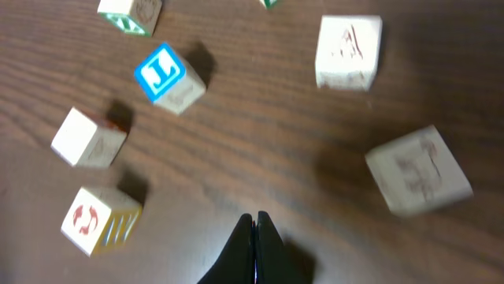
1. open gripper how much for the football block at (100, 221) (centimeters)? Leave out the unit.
4.3
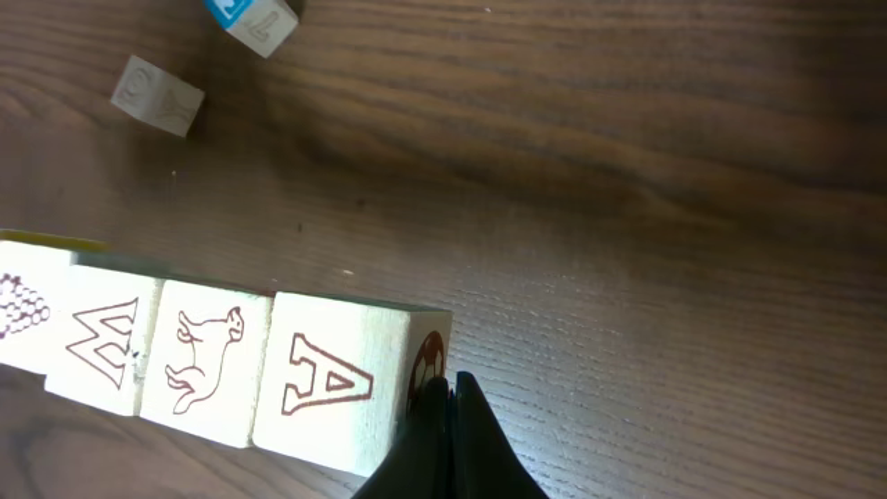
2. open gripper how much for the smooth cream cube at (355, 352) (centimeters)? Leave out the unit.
2.9
